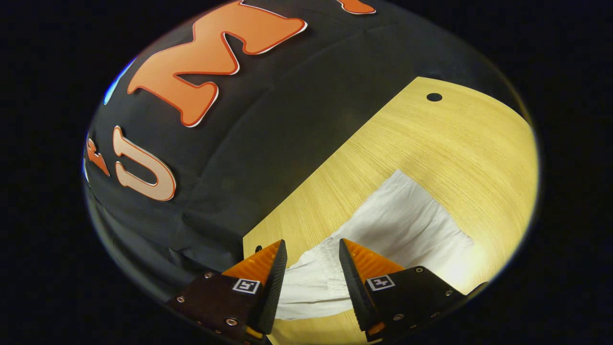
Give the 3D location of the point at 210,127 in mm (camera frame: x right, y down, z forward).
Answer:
(-227, -128, 287)

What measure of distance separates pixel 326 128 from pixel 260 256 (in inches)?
15.43

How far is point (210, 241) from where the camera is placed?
0.580 meters

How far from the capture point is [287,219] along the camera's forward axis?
52.4cm

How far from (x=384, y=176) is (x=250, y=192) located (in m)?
0.421

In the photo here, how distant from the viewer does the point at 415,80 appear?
35.2 centimetres

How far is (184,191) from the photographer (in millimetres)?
407

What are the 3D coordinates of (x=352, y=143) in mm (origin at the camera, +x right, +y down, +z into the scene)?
(147, -122, 472)

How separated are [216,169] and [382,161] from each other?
0.456 metres

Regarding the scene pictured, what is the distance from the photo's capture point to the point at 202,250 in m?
0.574

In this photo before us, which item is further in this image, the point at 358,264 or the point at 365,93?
the point at 365,93

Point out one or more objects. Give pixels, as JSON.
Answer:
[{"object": "table", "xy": [459, 139]}]

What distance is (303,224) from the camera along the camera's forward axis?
1.497ft

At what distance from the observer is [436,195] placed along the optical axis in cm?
22.4

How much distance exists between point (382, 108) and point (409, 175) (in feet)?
0.961

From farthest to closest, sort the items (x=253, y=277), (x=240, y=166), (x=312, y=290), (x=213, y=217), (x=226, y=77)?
(x=213, y=217) → (x=240, y=166) → (x=312, y=290) → (x=226, y=77) → (x=253, y=277)

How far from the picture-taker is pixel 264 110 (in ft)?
1.023

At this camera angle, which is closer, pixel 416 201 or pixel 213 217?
pixel 416 201
